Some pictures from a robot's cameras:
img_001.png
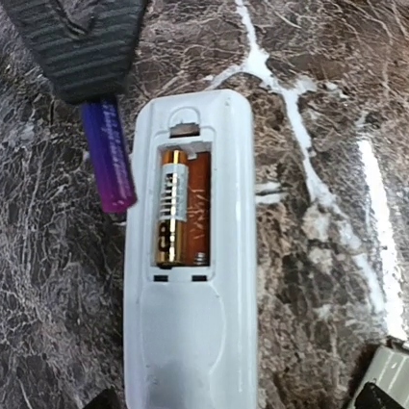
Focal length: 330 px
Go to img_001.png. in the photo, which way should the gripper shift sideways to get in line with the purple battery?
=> left
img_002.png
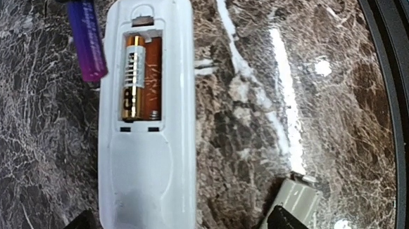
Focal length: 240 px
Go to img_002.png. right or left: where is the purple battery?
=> left
